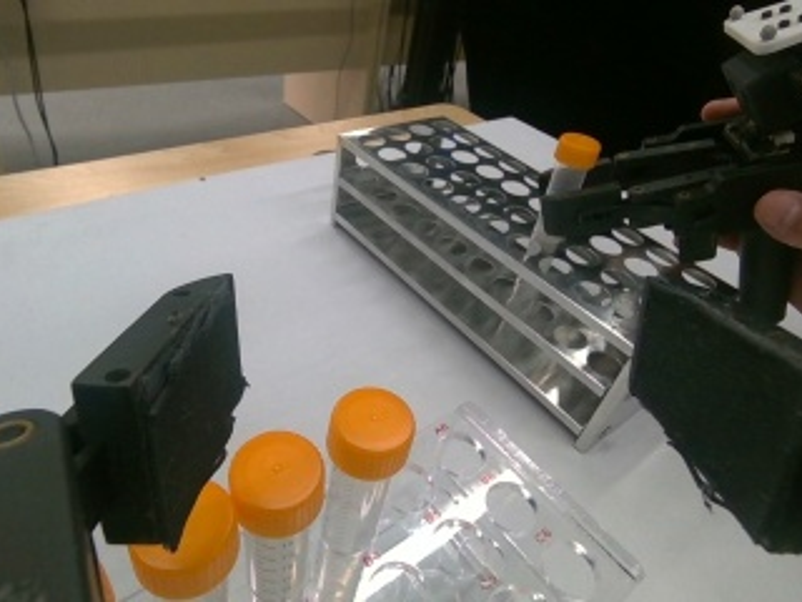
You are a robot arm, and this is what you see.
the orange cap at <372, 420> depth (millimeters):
130
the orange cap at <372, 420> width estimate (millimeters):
19
